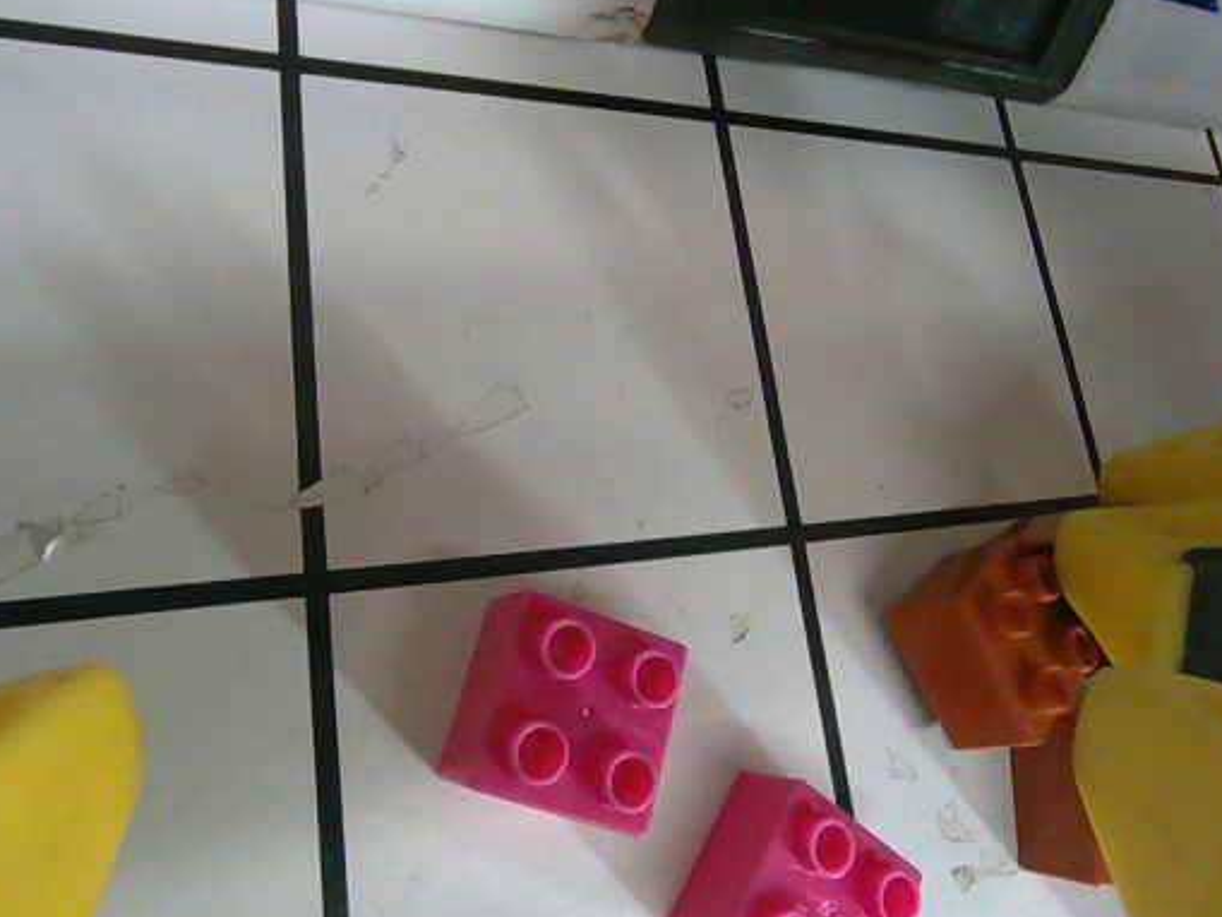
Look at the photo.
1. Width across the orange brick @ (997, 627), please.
3.5 centimetres
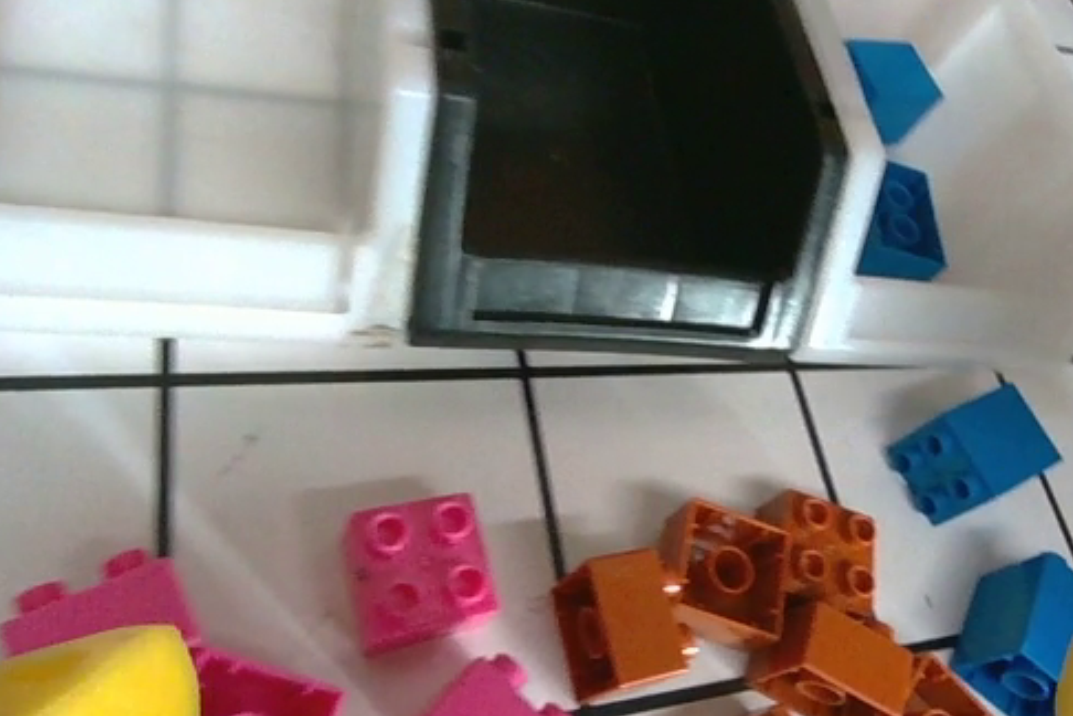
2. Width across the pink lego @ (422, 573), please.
3.3 centimetres
